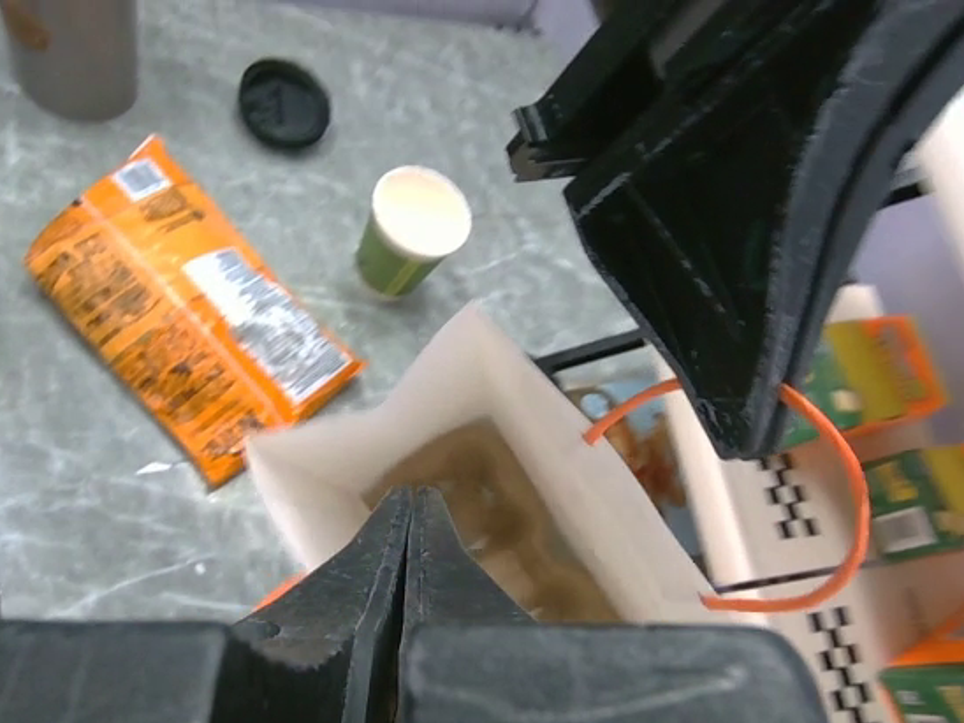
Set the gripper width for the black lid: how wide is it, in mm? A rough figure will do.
To fit around the black lid, the fingers should spread 95 millimetres.
